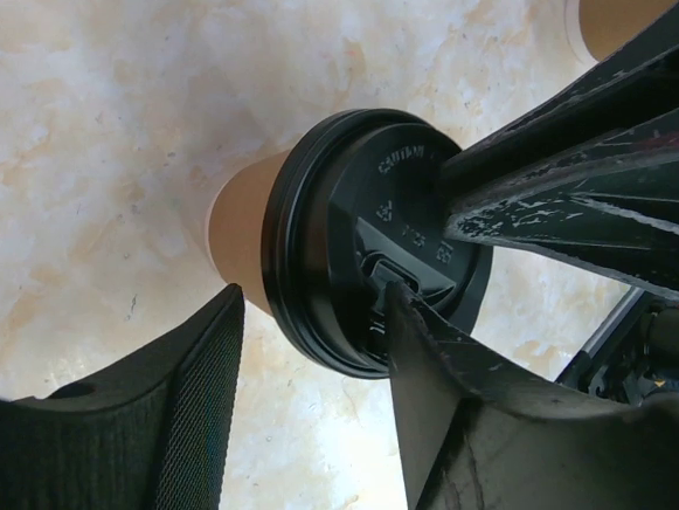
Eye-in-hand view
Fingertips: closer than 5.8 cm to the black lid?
Yes
